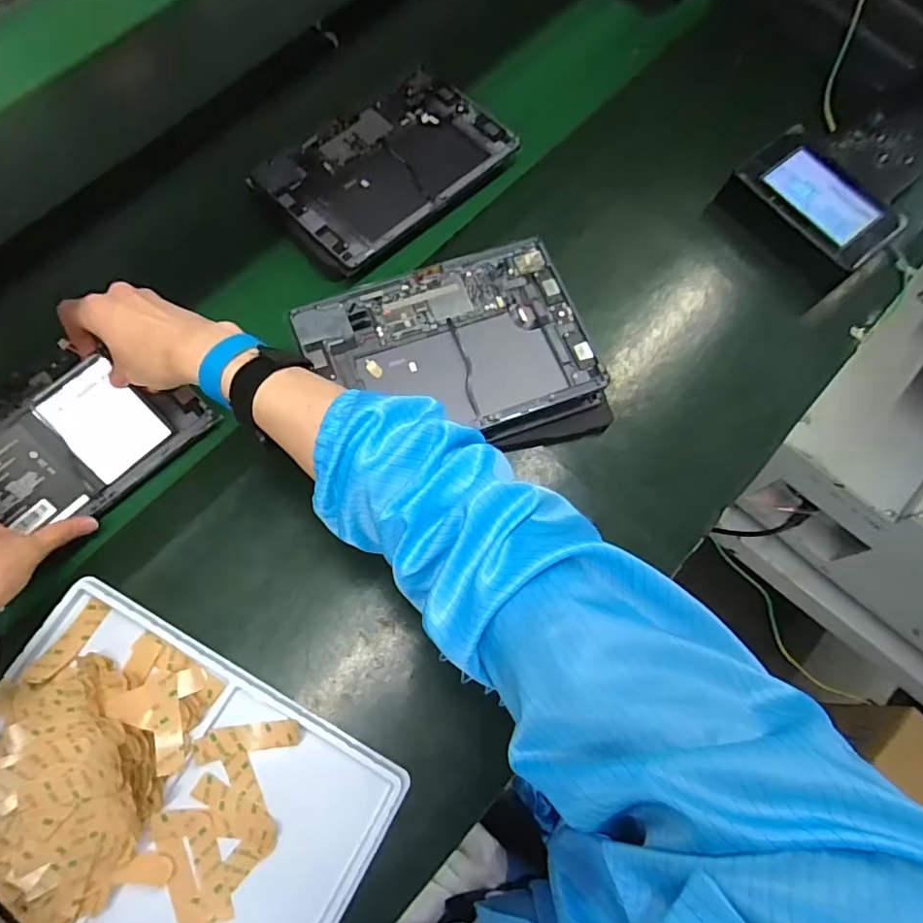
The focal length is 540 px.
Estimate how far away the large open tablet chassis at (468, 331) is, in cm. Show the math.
Edge pixels: (314, 369), (569, 295)
Physical size ≈ 24.5 cm
Size in pixels = √((569 - 314)² + (369 - 295)²) = 266 px
Depth = focal length · physical size / size in pixels = 540 · 24.5 / 266 = 49.7 cm
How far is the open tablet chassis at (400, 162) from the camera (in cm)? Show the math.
Edge pixels: (291, 234), (472, 101)
Physical size ≈ 24.9 cm
Size in pixels = √((472 - 291)² + (234 - 101)²) = 225 px
Depth = focal length · physical size / size in pixels = 540 · 24.9 / 225 = 59.8 cm
